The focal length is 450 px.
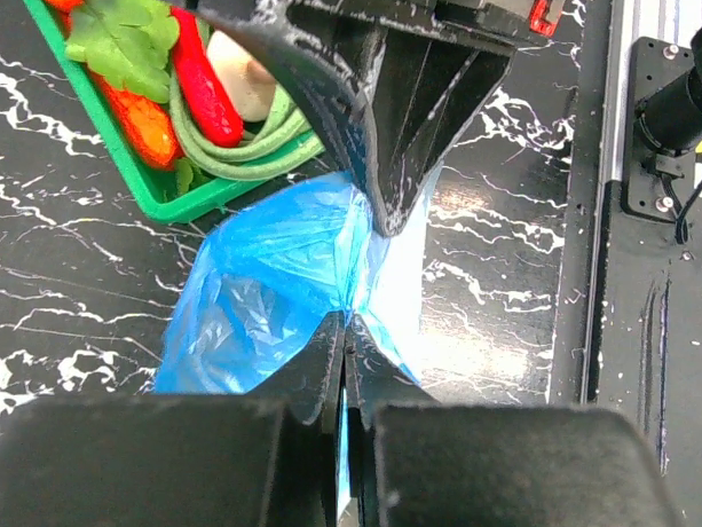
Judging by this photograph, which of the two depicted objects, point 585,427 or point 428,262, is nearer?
point 585,427

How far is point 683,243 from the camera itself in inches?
16.73

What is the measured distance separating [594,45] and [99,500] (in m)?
0.580

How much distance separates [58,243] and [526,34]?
374 mm

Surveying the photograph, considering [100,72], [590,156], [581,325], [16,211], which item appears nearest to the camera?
[100,72]

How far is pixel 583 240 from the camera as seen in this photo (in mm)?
426

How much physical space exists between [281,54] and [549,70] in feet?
1.454

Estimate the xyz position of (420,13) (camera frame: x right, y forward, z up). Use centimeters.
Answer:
(1.6, 10.0, 5.6)

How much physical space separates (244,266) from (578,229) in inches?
14.78

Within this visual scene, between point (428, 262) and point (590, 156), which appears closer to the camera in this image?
point (428, 262)

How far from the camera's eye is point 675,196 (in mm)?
426

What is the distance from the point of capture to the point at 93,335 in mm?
347

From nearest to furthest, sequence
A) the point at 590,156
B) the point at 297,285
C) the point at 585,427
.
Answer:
the point at 585,427 < the point at 297,285 < the point at 590,156

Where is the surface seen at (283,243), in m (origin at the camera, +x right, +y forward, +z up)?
(-0.023, 0.149, 0.007)

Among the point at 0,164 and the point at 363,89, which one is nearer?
the point at 363,89

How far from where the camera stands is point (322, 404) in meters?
0.075

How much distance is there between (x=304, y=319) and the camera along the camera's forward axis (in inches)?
5.98

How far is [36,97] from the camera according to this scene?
0.383 metres

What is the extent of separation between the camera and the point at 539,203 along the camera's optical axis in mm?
422

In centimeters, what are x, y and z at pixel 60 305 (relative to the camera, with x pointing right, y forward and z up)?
(-23.0, 34.9, -3.3)

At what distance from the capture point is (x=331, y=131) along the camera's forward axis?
13.7 cm

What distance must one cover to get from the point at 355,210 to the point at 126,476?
0.126 meters

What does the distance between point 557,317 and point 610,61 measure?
28.8 centimetres
